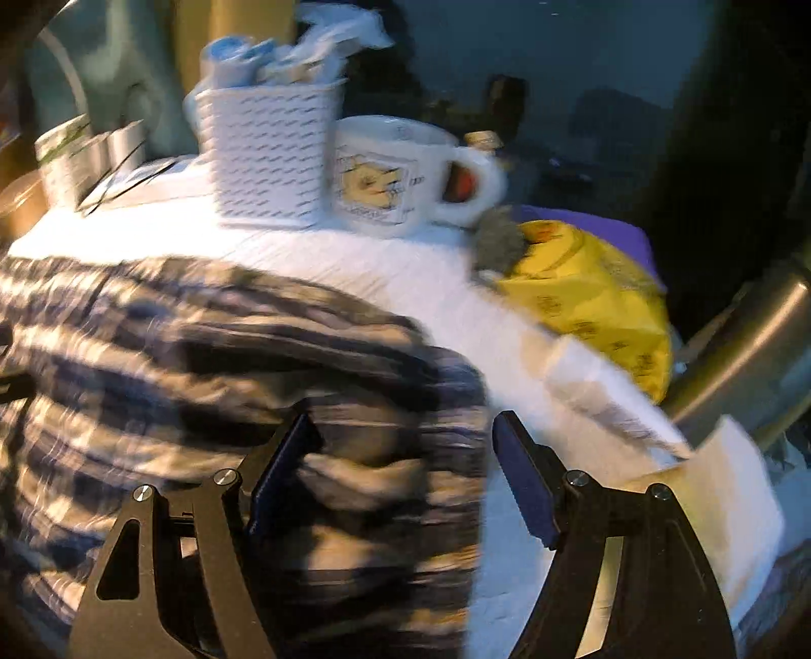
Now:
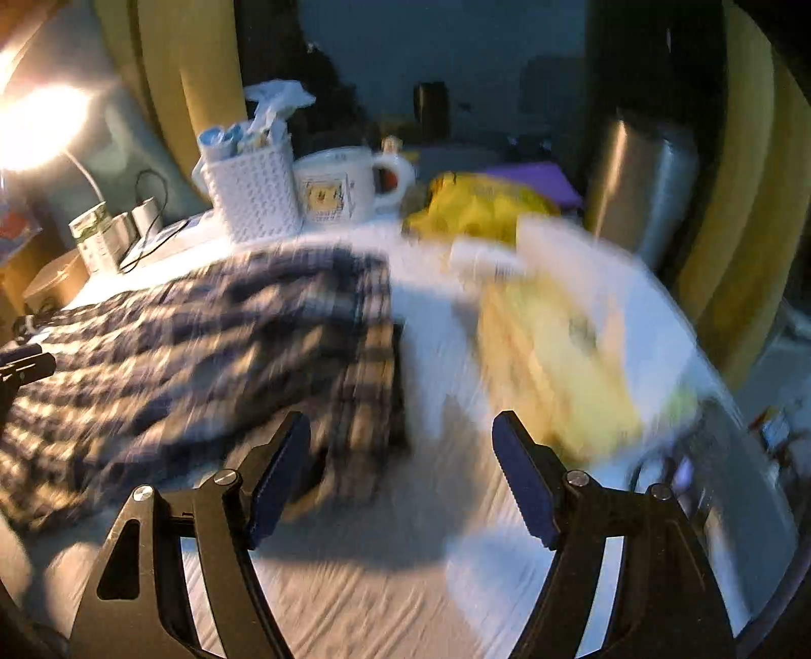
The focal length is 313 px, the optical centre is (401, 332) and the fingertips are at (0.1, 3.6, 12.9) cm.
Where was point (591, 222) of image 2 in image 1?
[717, 367]
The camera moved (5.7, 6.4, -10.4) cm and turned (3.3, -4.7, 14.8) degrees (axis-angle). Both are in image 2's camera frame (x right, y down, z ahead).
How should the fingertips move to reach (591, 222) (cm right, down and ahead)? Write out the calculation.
Match in image 1: (717, 367)
Lens distortion: too large to triangulate
Estimated depth ≈ 20.4 cm
Right of the camera ≈ 15.0 cm
Down from the camera ≈ -8.7 cm
From the fingertips = (right, down, depth) - fingertips = (15.0, -8.7, 20.4) - (0.1, 3.6, 12.9) = (14.9, -12.3, 7.5) cm
If I closed now, would that point be between the fingertips? no
